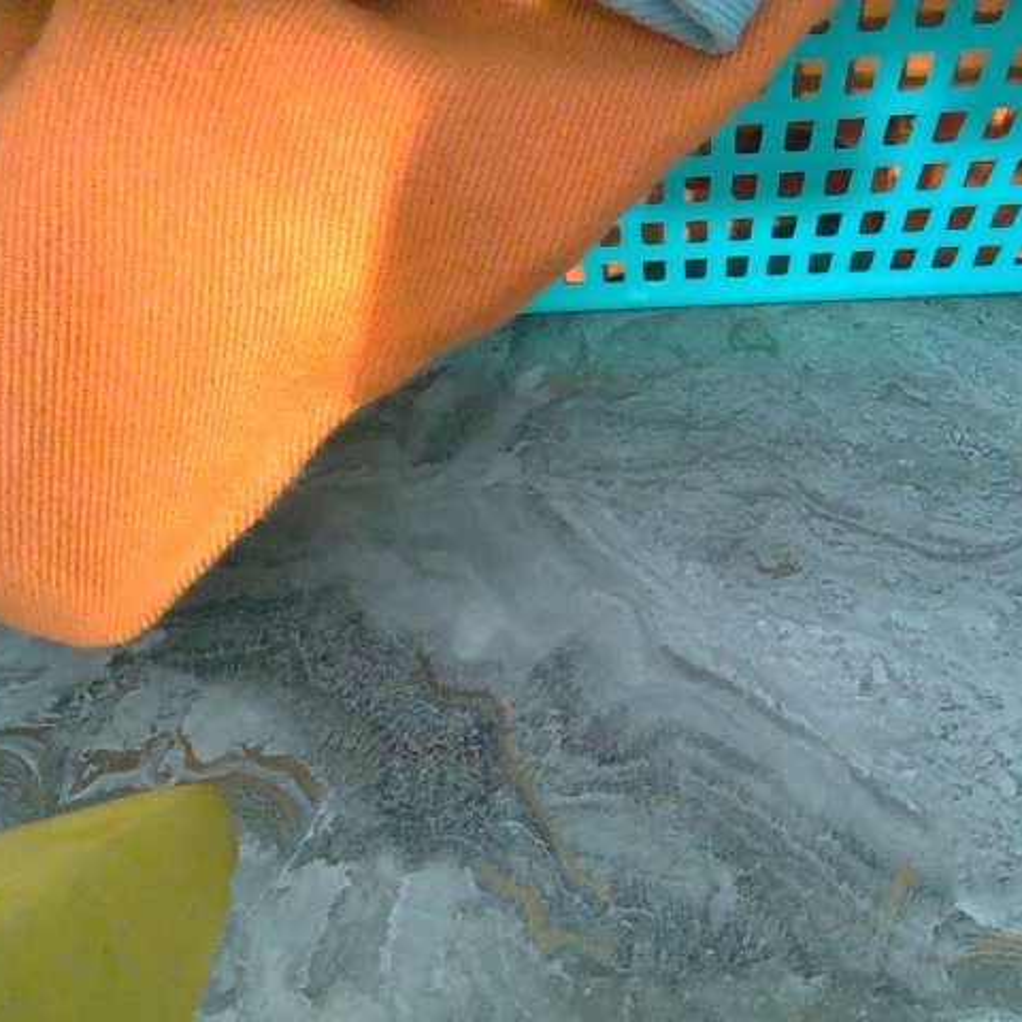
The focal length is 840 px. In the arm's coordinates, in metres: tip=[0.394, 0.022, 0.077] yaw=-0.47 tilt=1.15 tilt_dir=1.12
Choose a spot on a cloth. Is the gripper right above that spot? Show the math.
Cloth: at (226, 213)
Where the gripper would land: (652, 948)
Offset right in the image ≈ -0.056 m
Offset up in the image ≈ 0.073 m
Image right, in the arm's axes = (cos(yaw), sin(yaw)) = (cos(-0.47), sin(-0.47)) = (0.892, -0.453)
Image up, in the arm's axes = (-sin(yaw), cos(yaw)) = (0.453, 0.892)
Move = offset right · image right + offset up · image up = -0.056 · (0.892, -0.453) + 0.073 · (0.453, 0.892) = (-0.017, 0.090) m
Target = tip + move = (0.394, 0.022) + (-0.017, 0.090) = (0.377, 0.112) m
Distance to move = √((-0.017)² + 0.090²) = 0.092 m
Lined up (within 0.02 m)? 0.092 ≥ 0.02, so no
